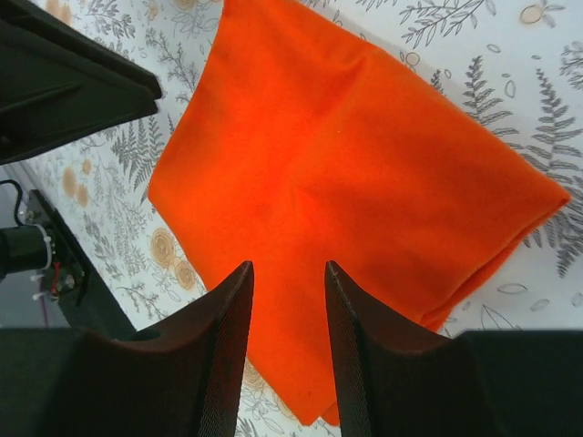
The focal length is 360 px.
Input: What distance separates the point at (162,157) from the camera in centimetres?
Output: 28.6 cm.
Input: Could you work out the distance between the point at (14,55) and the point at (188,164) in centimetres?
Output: 12.9 cm.
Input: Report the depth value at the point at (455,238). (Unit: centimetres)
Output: 15.7 cm.
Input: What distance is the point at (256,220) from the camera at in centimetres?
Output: 24.0 cm.
